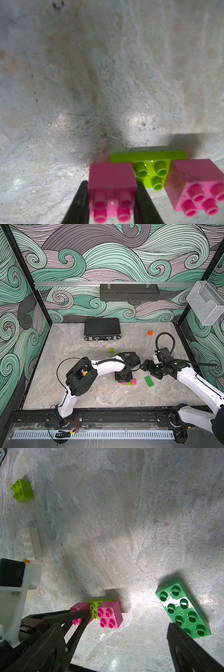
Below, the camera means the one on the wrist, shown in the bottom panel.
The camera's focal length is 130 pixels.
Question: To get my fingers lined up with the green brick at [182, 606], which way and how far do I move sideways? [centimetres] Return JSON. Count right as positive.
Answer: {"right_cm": 8.0}

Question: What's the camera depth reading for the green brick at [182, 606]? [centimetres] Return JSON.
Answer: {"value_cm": 14.7}

